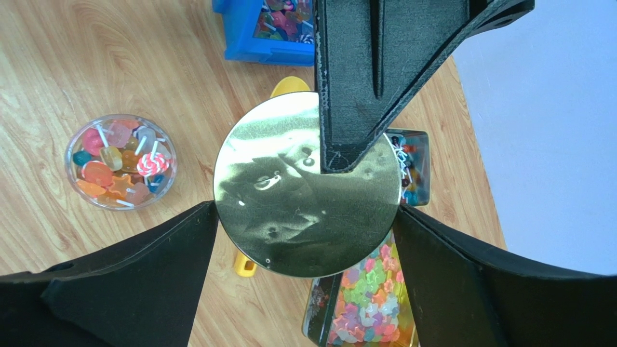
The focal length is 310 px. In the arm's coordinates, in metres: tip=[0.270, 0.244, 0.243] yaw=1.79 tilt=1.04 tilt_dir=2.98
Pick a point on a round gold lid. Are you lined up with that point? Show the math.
Round gold lid: at (289, 209)
Spot straight below the gripper: (303, 208)
Offset right in the image: about -0.013 m
Offset up in the image: about 0.001 m
Image right, in the arm's axes = (cos(yaw), sin(yaw)) = (cos(1.79), sin(1.79)) = (-0.217, 0.976)
Image up, in the arm's axes = (-sin(yaw), cos(yaw)) = (-0.976, -0.217)
Move = offset right * image right + offset up * image up = -0.013 * (-0.217, 0.976) + 0.001 * (-0.976, -0.217) = (0.002, -0.013) m
Target = tip + move = (0.270, 0.244) + (0.002, -0.013) = (0.272, 0.231) m
Distance to move = sqrt(0.002^2 + (-0.013)^2) = 0.013 m
Lined up (within 0.02 m)? 0.013 < 0.02, so yes
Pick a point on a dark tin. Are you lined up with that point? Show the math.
Dark tin: at (425, 170)
Spot straight below the gripper: (303, 208)
Offset right in the image: about 0.343 m
Offset up in the image: about 0.036 m
Image right, in the arm's axes = (cos(yaw), sin(yaw)) = (cos(1.79), sin(1.79)) = (-0.217, 0.976)
Image up, in the arm's axes = (-sin(yaw), cos(yaw)) = (-0.976, -0.217)
Move = offset right * image right + offset up * image up = 0.343 * (-0.217, 0.976) + 0.036 * (-0.976, -0.217) = (-0.110, 0.327) m
Target = tip + move = (0.270, 0.244) + (-0.110, 0.327) = (0.160, 0.571) m
Distance to move = sqrt((-0.110)^2 + 0.327^2) = 0.345 m
Lined up (within 0.02 m)? 0.345 >= 0.02, so no
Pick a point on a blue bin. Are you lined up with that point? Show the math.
Blue bin: at (247, 47)
Spot straight below the gripper: (303, 208)
Offset right in the image: about 0.031 m, ignoring height (the point only appears left of the landing spot because of the viewpoint)
Offset up in the image: about 0.149 m
Image right, in the arm's axes = (cos(yaw), sin(yaw)) = (cos(1.79), sin(1.79)) = (-0.217, 0.976)
Image up, in the arm's axes = (-sin(yaw), cos(yaw)) = (-0.976, -0.217)
Move = offset right * image right + offset up * image up = 0.031 * (-0.217, 0.976) + 0.149 * (-0.976, -0.217) = (-0.152, -0.002) m
Target = tip + move = (0.270, 0.244) + (-0.152, -0.002) = (0.118, 0.242) m
Distance to move = sqrt((-0.152)^2 + (-0.002)^2) = 0.152 m
Lined up (within 0.02 m)? 0.152 >= 0.02, so no
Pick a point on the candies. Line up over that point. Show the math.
Candies: at (119, 161)
Spot straight below the gripper: (303, 208)
Offset right in the image: about -0.074 m
Offset up in the image: about 0.035 m
Image right, in the arm's axes = (cos(yaw), sin(yaw)) = (cos(1.79), sin(1.79)) = (-0.217, 0.976)
Image up, in the arm's axes = (-sin(yaw), cos(yaw)) = (-0.976, -0.217)
Move = offset right * image right + offset up * image up = -0.074 * (-0.217, 0.976) + 0.035 * (-0.976, -0.217) = (-0.018, -0.080) m
Target = tip + move = (0.270, 0.244) + (-0.018, -0.080) = (0.252, 0.164) m
Distance to move = sqrt((-0.018)^2 + (-0.080)^2) = 0.082 m
Lined up before moving (within 0.02 m)? 0.082 >= 0.02, so no
